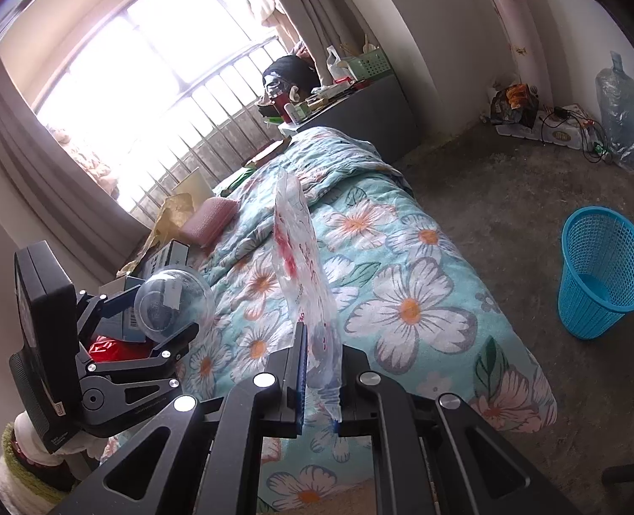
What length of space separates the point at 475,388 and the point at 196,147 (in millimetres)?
2523

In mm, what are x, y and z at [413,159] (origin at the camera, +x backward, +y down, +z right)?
(-1167, -489, 479)

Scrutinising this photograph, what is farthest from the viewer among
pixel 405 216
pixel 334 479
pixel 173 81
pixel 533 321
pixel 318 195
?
pixel 173 81

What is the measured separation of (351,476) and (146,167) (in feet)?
8.695

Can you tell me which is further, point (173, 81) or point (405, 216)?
point (173, 81)

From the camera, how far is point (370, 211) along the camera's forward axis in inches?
9.28

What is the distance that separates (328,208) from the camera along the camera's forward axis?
0.276 m

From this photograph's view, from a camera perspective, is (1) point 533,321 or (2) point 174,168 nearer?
(1) point 533,321

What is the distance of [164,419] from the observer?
0.051 m

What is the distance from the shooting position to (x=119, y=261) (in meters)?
1.287

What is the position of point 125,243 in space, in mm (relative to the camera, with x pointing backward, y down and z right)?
(-1301, -100, -1190)

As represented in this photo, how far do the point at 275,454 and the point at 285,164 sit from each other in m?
0.407

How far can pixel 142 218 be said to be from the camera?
7.199 feet

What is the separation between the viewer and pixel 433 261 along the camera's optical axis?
16.2cm

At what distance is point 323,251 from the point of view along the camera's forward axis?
0.756 feet

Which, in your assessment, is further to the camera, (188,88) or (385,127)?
(188,88)

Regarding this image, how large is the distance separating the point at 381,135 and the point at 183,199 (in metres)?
1.001

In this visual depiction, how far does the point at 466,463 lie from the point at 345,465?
11.2cm

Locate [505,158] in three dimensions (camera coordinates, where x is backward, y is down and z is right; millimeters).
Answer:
(-835, -429, 798)

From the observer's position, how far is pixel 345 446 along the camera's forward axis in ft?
0.396

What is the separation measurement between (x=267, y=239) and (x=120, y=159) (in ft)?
8.118

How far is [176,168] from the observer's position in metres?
2.084

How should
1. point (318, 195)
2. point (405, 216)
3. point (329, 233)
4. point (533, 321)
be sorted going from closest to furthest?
point (405, 216), point (329, 233), point (318, 195), point (533, 321)
